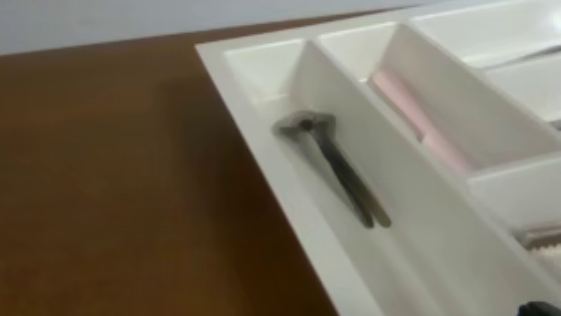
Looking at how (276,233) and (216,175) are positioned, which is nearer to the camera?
(276,233)

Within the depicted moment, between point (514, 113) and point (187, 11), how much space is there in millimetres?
356

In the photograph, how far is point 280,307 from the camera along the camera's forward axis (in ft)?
1.026

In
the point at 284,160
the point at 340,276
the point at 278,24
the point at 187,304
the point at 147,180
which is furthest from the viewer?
the point at 278,24

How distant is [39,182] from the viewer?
0.405 m

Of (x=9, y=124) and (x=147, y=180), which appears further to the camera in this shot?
(x=9, y=124)

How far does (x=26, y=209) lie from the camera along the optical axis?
0.381m

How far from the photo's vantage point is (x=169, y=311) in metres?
0.312

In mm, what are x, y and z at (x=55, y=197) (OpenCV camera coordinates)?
(-153, 27, 391)

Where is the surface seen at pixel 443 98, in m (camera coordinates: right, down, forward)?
(0.122, -0.045, 0.452)

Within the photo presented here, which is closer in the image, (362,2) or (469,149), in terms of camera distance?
(469,149)

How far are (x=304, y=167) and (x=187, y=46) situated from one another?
0.241 metres

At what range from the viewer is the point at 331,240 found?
29.4 centimetres

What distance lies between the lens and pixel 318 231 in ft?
0.985

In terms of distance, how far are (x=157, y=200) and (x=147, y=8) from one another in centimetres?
28.6

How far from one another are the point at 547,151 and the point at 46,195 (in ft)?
1.053

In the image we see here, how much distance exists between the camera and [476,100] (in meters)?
0.420

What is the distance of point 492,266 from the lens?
295 millimetres

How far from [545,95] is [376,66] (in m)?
0.131

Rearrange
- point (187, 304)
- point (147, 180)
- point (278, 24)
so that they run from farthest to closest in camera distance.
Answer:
point (278, 24)
point (147, 180)
point (187, 304)

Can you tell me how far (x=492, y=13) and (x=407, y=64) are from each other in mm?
96

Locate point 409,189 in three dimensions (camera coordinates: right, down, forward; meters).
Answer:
(0.075, 0.018, 0.354)

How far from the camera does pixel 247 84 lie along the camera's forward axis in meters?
0.470
